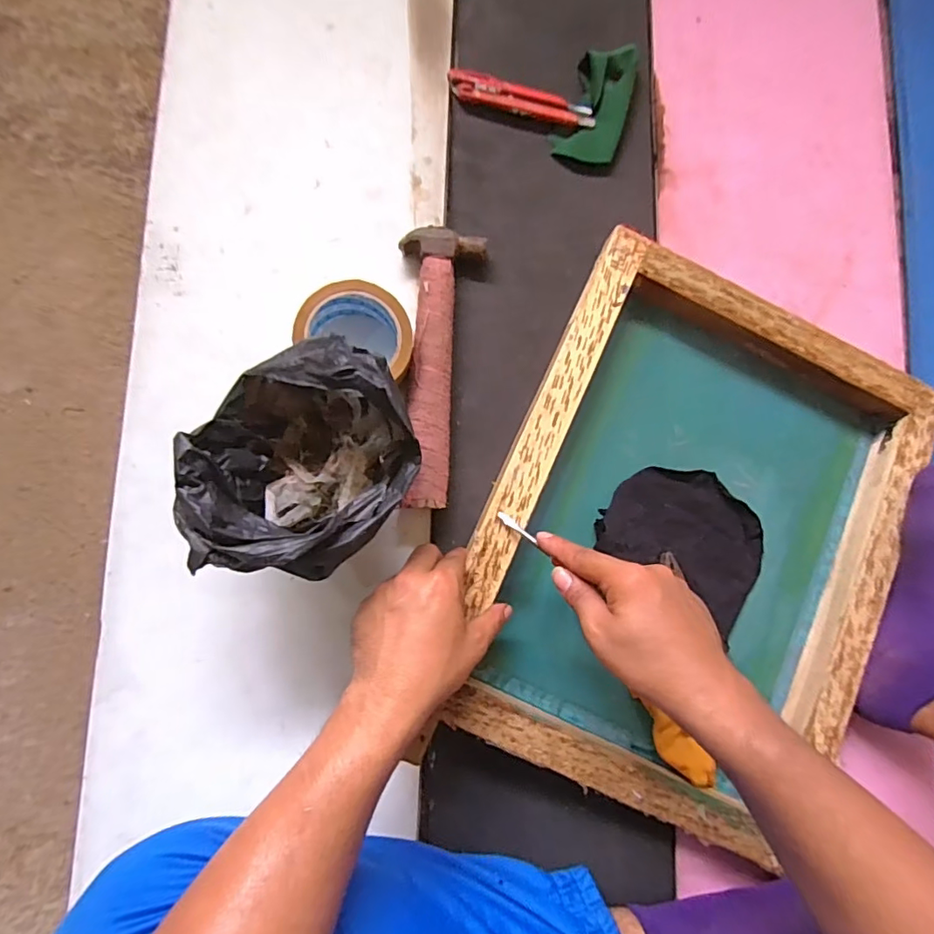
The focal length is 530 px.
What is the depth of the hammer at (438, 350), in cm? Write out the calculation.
Edge pixels: (441, 227), (441, 508)
Actual size across the line of sight ≈ 26.0 cm
Size in the image = 508 - 227 = 281 px
Depth = focal length * actual size / size in the image = 530 * 26.0 / 281 = 49.0 cm
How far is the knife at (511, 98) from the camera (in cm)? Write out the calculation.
Edge pixels: (448, 81), (594, 119)
Actual size across the line of sight ≈ 15.3 cm
Size in the image = sqrt((594 - 448)^2 + (119 - 81)^2) = 151 px
Depth = focal length * actual size / size in the image = 530 * 15.3 / 151 = 53.7 cm
